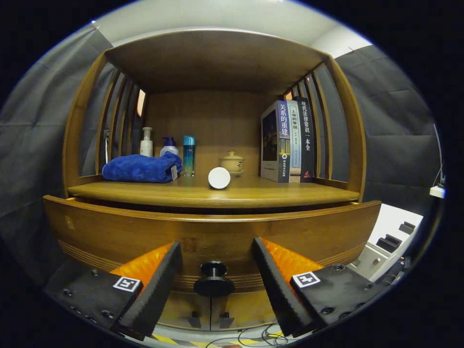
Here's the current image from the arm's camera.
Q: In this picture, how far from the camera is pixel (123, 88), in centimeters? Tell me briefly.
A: Pixel (123, 88) lies at roughly 29.6 centimeters from the camera.
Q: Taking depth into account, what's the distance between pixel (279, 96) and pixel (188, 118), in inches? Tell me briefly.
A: A string stretched from pixel (279, 96) to pixel (188, 118) would measure 13.8 inches.
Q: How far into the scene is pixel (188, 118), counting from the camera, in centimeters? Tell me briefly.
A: Looking through the camera, pixel (188, 118) is about 50.3 centimeters away.
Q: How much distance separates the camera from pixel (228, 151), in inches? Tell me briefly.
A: Looking through the camera, pixel (228, 151) is about 20.8 inches away.
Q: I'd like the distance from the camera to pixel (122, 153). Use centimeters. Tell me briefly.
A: The distance from the camera to pixel (122, 153) is 36.3 centimeters.
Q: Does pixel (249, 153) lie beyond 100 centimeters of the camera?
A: no
